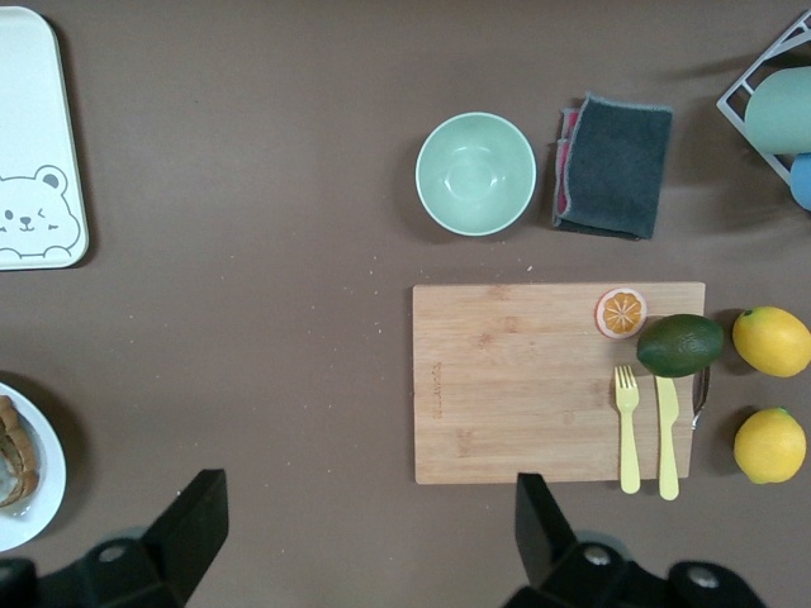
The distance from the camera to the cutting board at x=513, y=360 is 557 millimeters.
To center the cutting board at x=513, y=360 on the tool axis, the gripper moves 134 millimeters to the right and 47 millimeters down.
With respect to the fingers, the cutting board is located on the right.
